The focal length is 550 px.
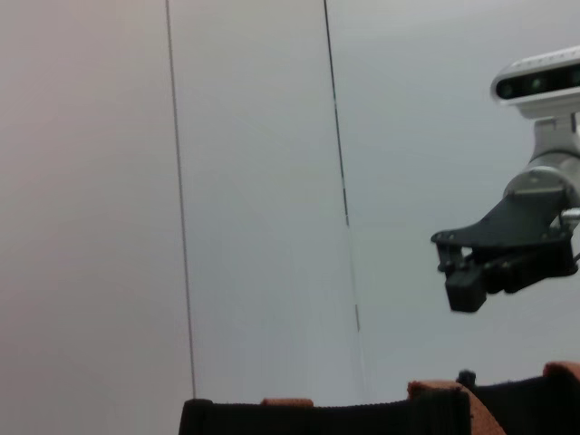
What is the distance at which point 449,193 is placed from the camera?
2.981 feet

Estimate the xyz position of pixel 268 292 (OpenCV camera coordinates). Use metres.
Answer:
(-0.022, 0.106, 0.804)

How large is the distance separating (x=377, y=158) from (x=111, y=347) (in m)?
0.56

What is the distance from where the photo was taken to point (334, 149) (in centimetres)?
98.0

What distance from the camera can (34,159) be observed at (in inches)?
21.48

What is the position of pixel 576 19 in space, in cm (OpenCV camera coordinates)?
(43.4, -29.7, 82.3)

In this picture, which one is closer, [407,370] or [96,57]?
[96,57]

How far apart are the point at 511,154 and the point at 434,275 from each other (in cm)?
22.6

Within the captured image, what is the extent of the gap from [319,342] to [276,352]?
0.10m

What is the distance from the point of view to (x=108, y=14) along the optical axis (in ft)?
2.08

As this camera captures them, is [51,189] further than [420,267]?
No

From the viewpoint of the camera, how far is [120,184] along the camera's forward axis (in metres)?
0.63

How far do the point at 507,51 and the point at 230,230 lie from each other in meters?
0.52

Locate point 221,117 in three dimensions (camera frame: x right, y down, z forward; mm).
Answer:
(-90, -148, 798)

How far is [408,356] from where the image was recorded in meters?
0.93

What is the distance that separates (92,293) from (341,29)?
26.25 inches

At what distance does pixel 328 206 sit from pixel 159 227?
1.206 feet

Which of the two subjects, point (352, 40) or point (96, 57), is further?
point (352, 40)

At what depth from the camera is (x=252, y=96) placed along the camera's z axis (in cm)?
85.2

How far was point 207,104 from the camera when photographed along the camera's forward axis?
0.78 metres

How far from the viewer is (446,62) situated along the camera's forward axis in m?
0.92
